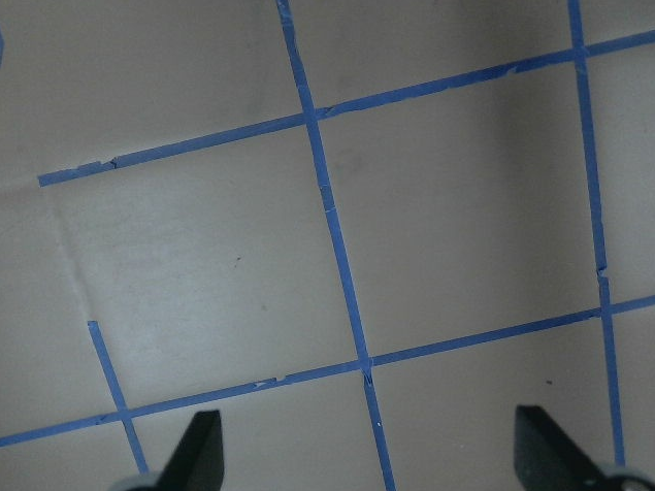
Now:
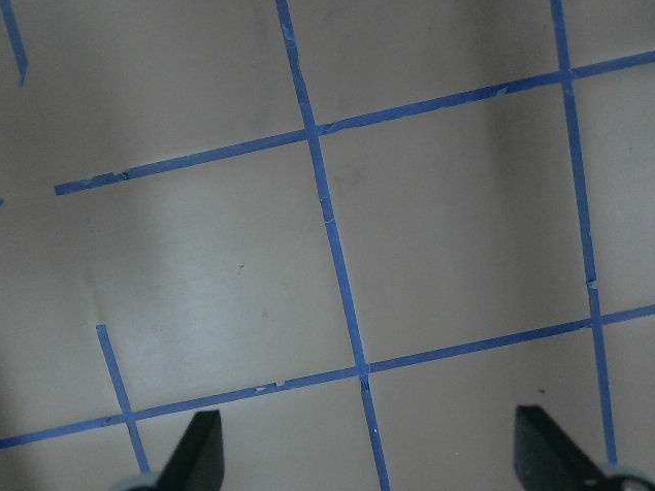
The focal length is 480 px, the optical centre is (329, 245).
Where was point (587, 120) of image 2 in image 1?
[600, 101]
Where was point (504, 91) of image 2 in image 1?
[514, 70]
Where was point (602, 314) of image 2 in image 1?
[612, 302]
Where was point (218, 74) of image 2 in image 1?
[209, 55]
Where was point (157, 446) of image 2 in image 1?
[155, 444]
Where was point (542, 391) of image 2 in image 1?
[549, 382]
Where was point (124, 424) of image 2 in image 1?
[119, 422]
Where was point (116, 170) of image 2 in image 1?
[103, 159]
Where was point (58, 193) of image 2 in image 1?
[41, 184]
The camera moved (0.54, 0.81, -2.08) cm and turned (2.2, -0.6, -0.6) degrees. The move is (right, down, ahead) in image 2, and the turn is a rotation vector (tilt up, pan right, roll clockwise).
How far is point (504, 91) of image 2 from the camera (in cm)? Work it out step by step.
Match in image 1: (514, 70)
Lens distortion: small
Without the rotation = (514, 70) rotated by (-2.2, 0.6, 0.6) degrees = (519, 92)
Disparity in x = 519 - 504 = 15 px
Pixels from centre = 519 - 329 = 190 px
Depth = (focal length × move right - pixels from centre × move ahead) / disparity = (480 × 0.54 - 190 × (-2.08)) / 15 = (259.2 - (-395.2)) / 15 = 654.4 / 15 = 43.6 cm
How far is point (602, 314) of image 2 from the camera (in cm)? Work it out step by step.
Match in image 1: (612, 302)
Lens distortion: small
Without the rotation = (612, 302) rotated by (-2.2, 0.6, 0.6) degrees = (620, 324)
Disparity in x = 620 - 602 = 18 px
Pixels from centre = 620 - 329 = 291 px
Depth = (focal length × move right - pixels from centre × move ahead) / disparity = (480 × 0.54 - 291 × (-2.08)) / 18 = (259.2 - (-605.28)) / 18 = 864.48 / 18 = 48.0 cm
